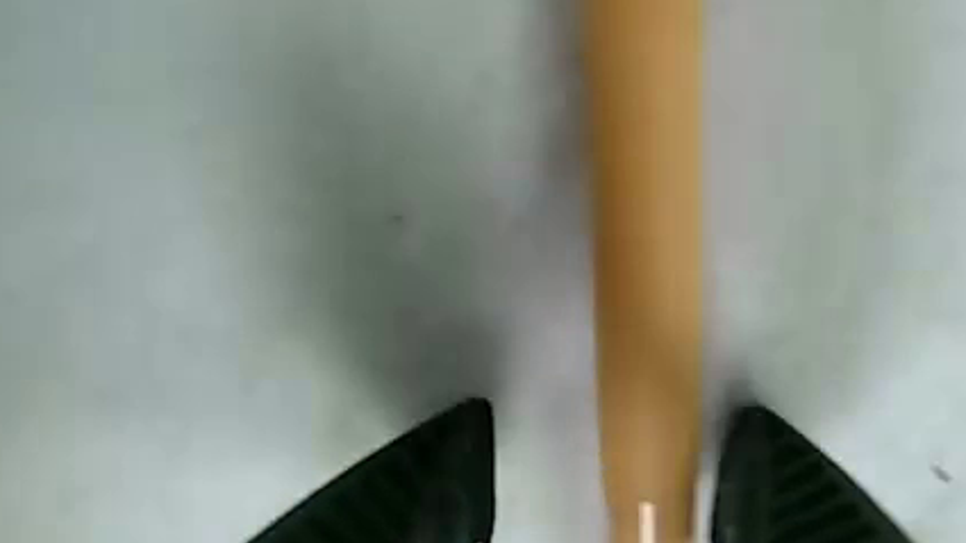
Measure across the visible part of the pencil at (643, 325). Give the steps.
Actual size ≈ 1.2 cm
Endpoints: (596, 326), (698, 325)
Size in the image = √((698 - 596)² + (326 - 325)²) = 102 px
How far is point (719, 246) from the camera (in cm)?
12.6
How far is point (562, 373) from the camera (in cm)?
13.7
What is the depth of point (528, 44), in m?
0.119
